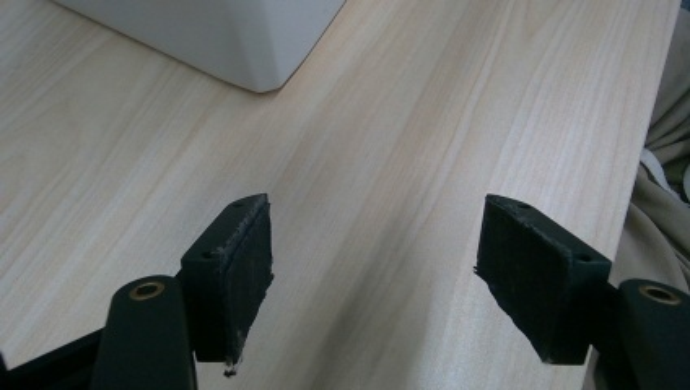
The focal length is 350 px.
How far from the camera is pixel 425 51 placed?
181 mm

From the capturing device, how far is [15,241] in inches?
5.75

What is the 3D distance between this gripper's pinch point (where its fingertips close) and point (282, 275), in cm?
5.4

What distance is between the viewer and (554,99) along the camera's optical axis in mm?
174

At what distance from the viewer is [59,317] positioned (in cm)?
13.8

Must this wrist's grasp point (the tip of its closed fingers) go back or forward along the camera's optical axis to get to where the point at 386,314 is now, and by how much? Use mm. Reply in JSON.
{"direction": "forward", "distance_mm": 28}

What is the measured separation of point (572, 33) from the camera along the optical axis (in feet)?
0.616

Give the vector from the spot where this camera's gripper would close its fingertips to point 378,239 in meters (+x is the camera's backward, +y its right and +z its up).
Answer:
(-0.037, 0.005, -0.011)

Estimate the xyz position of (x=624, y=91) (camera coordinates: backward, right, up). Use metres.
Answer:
(-0.177, 0.141, 0.052)

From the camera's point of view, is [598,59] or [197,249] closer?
[197,249]

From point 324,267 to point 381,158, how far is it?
2.17 inches

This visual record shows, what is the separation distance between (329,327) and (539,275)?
8.6 cm

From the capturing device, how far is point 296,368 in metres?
0.134

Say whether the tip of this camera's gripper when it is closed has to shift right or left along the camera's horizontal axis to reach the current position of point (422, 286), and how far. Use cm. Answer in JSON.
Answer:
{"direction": "right", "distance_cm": 2.2}

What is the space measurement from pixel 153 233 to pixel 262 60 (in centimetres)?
8.5

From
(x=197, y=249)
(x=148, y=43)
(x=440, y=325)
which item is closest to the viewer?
(x=197, y=249)

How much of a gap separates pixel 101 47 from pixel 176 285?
0.169 m

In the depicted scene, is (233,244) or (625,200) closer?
(233,244)

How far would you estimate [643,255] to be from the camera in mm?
237

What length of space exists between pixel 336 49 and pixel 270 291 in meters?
0.122

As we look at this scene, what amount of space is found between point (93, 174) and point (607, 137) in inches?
9.42

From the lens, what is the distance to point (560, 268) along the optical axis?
7.1 cm

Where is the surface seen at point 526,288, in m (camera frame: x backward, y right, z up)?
(-0.081, 0.042, -0.021)

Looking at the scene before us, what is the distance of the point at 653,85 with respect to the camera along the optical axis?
17.9 cm

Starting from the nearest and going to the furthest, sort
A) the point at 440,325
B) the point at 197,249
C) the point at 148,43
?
the point at 197,249
the point at 440,325
the point at 148,43

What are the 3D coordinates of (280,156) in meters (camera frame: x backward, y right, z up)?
(-0.161, -0.029, 0.018)

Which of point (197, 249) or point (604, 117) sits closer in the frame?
point (197, 249)
